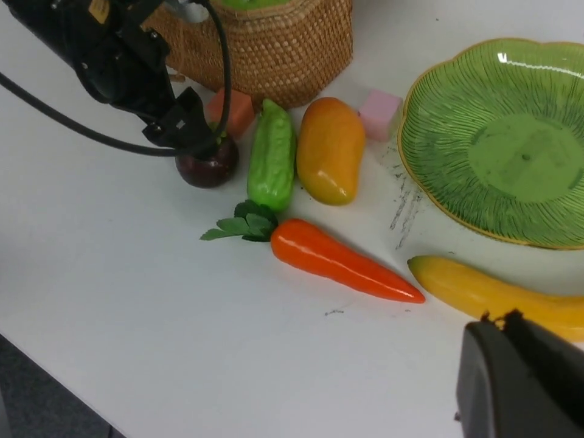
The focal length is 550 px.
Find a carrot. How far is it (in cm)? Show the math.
Pixel: (304, 247)
Edge pixels: (224, 219), (403, 278)
Size in pixels = √((403 − 224)² + (278 − 219)²) = 188 px
Real size ≈ 16.7 cm
Distance from the camera = focal length × real size / size in pixels = 550 × 16.7 / 188 = 48.9 cm
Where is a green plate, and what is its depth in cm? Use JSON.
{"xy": [528, 134], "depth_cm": 55.9}
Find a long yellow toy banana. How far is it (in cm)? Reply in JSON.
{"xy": [583, 317], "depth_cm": 42.6}
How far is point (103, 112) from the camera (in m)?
0.656
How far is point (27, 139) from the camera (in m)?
0.655
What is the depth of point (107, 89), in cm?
42.6
